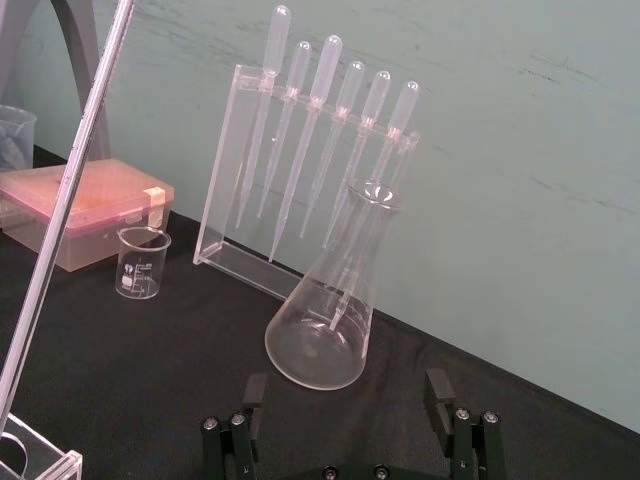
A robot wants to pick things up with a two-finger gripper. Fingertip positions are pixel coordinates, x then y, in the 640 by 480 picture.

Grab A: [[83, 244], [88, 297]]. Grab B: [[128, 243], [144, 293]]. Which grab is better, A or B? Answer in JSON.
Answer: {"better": "B", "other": "misses"}

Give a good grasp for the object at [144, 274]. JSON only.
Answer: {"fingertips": [[100, 263], [179, 269]]}

